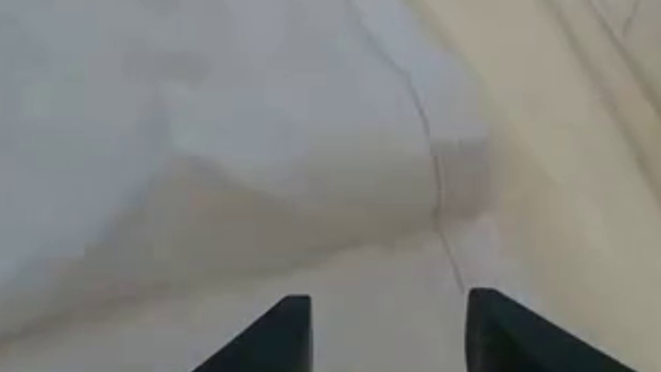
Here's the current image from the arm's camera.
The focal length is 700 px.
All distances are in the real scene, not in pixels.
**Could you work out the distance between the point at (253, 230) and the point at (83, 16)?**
7.7 cm.

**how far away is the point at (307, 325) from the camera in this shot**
9.2 cm.

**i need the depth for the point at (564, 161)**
17.9 cm.

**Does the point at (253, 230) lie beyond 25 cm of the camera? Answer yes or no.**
No.

